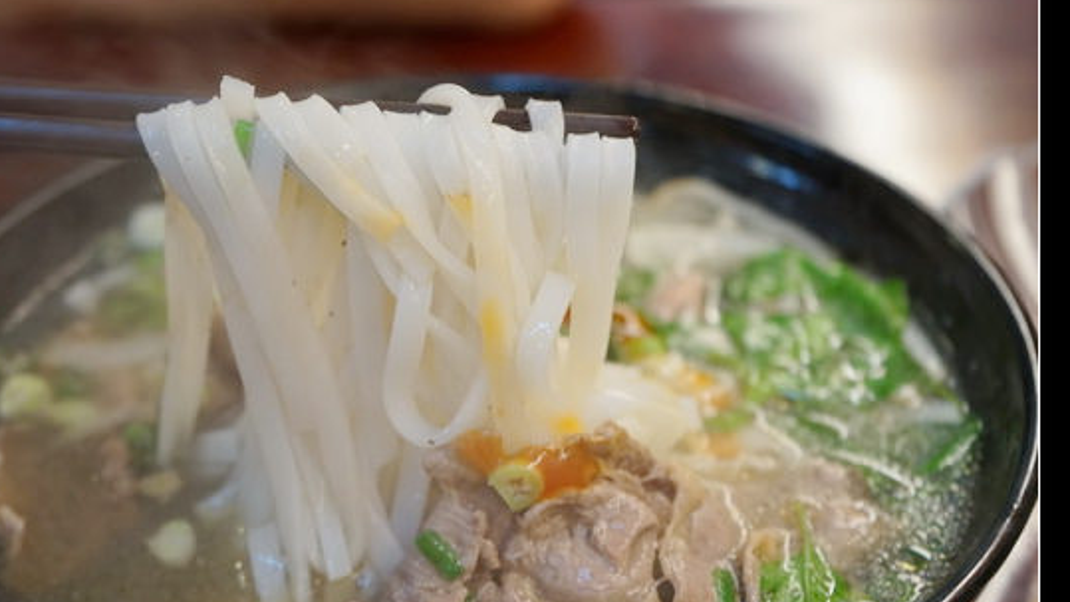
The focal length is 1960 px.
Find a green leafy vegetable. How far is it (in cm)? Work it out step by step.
Location: (816, 330)
Endpoints: (723, 295), (920, 372)
Apparent size = sqrt((920 - 723)**2 + (372 - 295)**2) = 212 px
True size ~ 3.9 cm
Distance = focal length * true size / apparent size = 1960 * 3.9 / 212 = 36.1 cm
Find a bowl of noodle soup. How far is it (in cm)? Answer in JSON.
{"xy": [457, 402], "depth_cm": 31.8}
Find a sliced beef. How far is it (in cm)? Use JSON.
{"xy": [38, 501], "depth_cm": 34.0}
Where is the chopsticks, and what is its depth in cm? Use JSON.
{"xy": [46, 112], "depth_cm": 32.5}
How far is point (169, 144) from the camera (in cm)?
29.8
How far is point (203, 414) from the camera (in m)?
0.346
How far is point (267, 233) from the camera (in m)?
0.302
